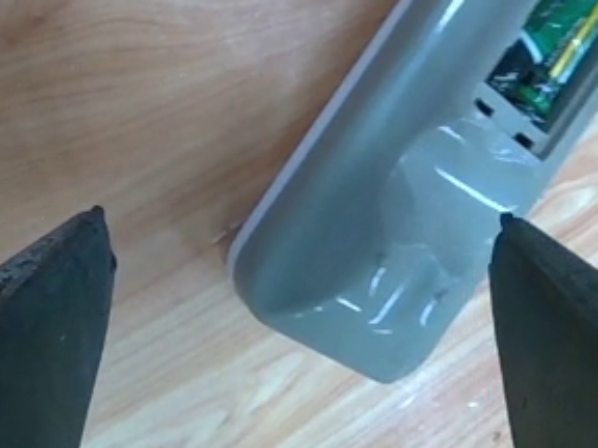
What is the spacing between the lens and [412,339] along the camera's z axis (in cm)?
18.1

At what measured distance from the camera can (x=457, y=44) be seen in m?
0.154

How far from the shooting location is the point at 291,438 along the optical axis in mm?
204

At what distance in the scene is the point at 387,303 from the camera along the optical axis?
173 mm

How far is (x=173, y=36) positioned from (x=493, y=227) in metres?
0.071

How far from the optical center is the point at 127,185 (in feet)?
0.533

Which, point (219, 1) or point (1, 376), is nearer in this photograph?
point (1, 376)

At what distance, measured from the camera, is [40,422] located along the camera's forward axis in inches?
4.34

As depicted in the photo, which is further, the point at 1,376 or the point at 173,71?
the point at 173,71

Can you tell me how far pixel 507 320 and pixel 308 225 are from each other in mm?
41

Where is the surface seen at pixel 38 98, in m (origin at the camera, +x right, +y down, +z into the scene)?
(-0.044, -0.021, 0.149)

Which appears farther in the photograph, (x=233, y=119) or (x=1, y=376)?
(x=233, y=119)

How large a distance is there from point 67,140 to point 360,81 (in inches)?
2.09

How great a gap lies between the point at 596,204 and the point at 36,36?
138 millimetres

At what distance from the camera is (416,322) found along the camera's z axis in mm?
179

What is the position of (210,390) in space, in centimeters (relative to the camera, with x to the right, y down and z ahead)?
(-1.8, 3.4, 18.9)

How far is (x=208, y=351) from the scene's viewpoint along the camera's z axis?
0.607 feet

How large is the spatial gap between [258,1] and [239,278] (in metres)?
0.051

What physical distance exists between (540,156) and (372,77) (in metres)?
0.039

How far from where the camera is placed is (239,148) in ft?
0.555

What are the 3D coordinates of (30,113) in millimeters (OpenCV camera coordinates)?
(-45, -19, 150)
